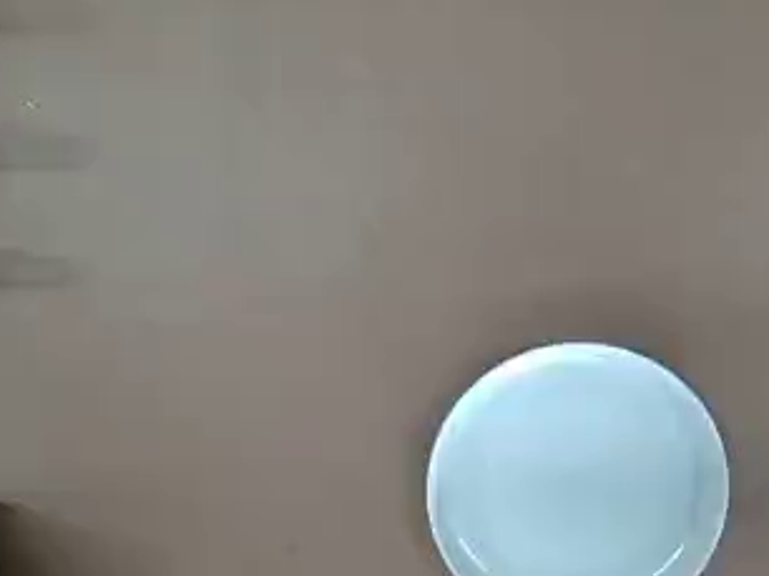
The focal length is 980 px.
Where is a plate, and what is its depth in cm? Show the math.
Pixel: (579, 461)
Edge pixels: (428, 487), (727, 487)
Size in the image = 727 - 428 = 299 px
True size ≈ 18.5 cm
Depth = focal length * true size / size in the image = 980 * 18.5 / 299 = 60.6 cm
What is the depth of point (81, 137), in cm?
58.8
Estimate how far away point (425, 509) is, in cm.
62.6
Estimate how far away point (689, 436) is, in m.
0.602
